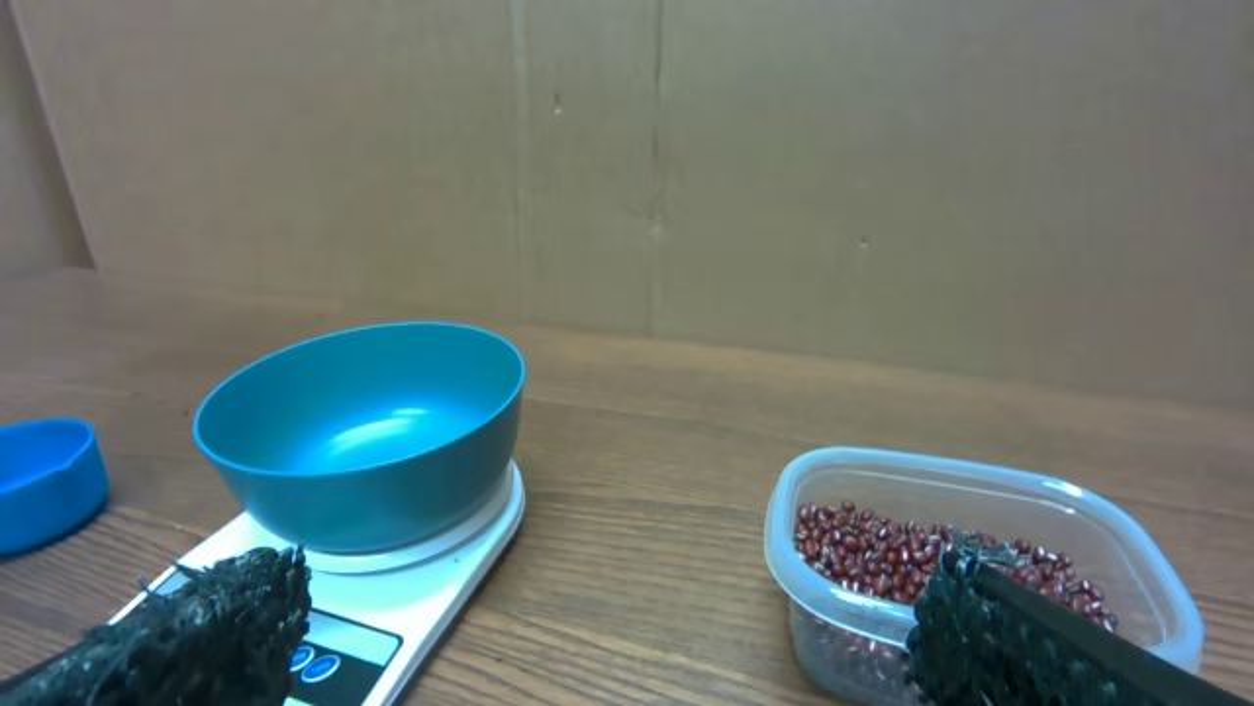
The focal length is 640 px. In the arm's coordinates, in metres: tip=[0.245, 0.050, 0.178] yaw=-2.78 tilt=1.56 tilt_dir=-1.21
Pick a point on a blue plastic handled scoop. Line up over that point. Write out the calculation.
Blue plastic handled scoop: pixel (53, 483)
Going straight down, the gripper lands: below the picture
Offset right in the picture ≈ -0.332 m
Offset up in the picture ≈ 0.227 m
Picture right, in the arm's axes = (cos(yaw), sin(yaw)) = (cos(-2.78), sin(-2.78)) = (-0.935, -0.354)
Picture up, in the arm's axes = (-sin(yaw), cos(yaw)) = (0.354, -0.935)
Move = offset right · picture right + offset up · picture up = -0.332 · (-0.935, -0.354) + 0.227 · (0.354, -0.935) = (0.391, -0.095) m
Target = tip + move = (0.245, 0.050) + (0.391, -0.095) = (0.636, -0.045) m
Distance to move = √(0.391² + (-0.095)²) = 0.402 m
Lined up before moving (within 0.02 m)? 0.402 ≥ 0.02, so no
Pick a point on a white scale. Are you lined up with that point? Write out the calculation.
White scale: pixel (388, 597)
Going straight down, the gripper lands: below the picture
Offset right in the picture ≈ -0.114 m
Offset up in the picture ≈ 0.160 m
Picture right, in the arm's axes = (cos(yaw), sin(yaw)) = (cos(-2.78), sin(-2.78)) = (-0.935, -0.354)
Picture up, in the arm's axes = (-sin(yaw), cos(yaw)) = (0.354, -0.935)
Move = offset right · picture right + offset up · picture up = -0.114 · (-0.935, -0.354) + 0.160 · (0.354, -0.935) = (0.163, -0.109) m
Target = tip + move = (0.245, 0.050) + (0.163, -0.109) = (0.408, -0.059) m
Distance to move = √(0.163² + (-0.109)²) = 0.196 m
Lined up (within 0.02 m)? 0.196 ≥ 0.02, so no
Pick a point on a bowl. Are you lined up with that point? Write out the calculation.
Bowl: pixel (359, 430)
Going straight down, the gripper lands: below the picture
Offset right in the picture ≈ -0.168 m
Offset up in the picture ≈ 0.275 m
Picture right, in the arm's axes = (cos(yaw), sin(yaw)) = (cos(-2.78), sin(-2.78)) = (-0.935, -0.354)
Picture up, in the arm's axes = (-sin(yaw), cos(yaw)) = (0.354, -0.935)
Move = offset right · picture right + offset up · picture up = -0.168 · (-0.935, -0.354) + 0.275 · (0.354, -0.935) = (0.254, -0.198) m
Target = tip + move = (0.245, 0.050) + (0.254, -0.198) = (0.499, -0.148) m
Distance to move = √(0.254² + (-0.198)²) = 0.322 m
Lined up (within 0.02 m)? 0.322 ≥ 0.02, so no
